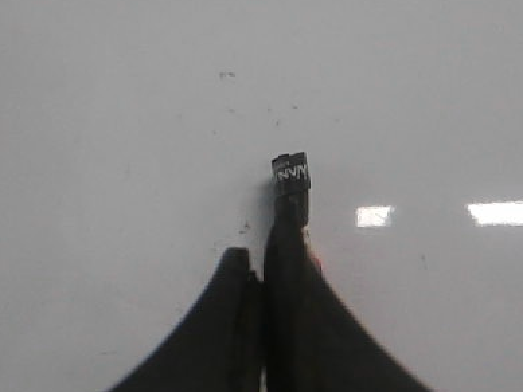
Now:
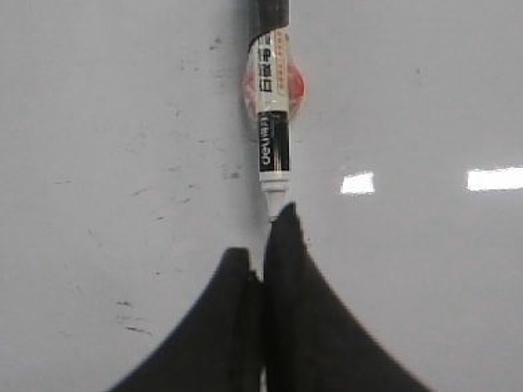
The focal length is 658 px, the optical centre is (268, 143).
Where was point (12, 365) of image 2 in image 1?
out of view
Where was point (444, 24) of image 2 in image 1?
[446, 217]
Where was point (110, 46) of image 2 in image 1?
[153, 231]
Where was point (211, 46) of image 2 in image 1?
[241, 232]
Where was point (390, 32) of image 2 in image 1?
[399, 223]
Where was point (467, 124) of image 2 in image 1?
[468, 309]
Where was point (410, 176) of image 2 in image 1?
[418, 356]
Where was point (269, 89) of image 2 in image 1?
hidden
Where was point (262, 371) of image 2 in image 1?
on the gripper
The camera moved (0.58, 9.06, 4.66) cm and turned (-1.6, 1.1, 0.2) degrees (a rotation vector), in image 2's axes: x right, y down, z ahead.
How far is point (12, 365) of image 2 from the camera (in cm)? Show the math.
Same point in image 1: out of view, so can't triangulate
Depth by eye ≈ 31.4 cm
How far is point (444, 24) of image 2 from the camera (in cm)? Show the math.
Same point in image 1: (446, 217)
Lens distortion: small
Corrected for the turn = (446, 217) rotated by (1.6, -1.1, -0.2) degrees = (432, 198)
Parallax in y = 198 - 24 = 174 px
Pixels from centre = 198 - 143 = 55 px
Depth = (focal length × move down - pixels from centre × move ahead) / parallax = (658 × 9.06 - 55 × 4.66) / 174 = (5961.48 - 256.3) / 174 = 5705.18 / 174 = 32.8 cm
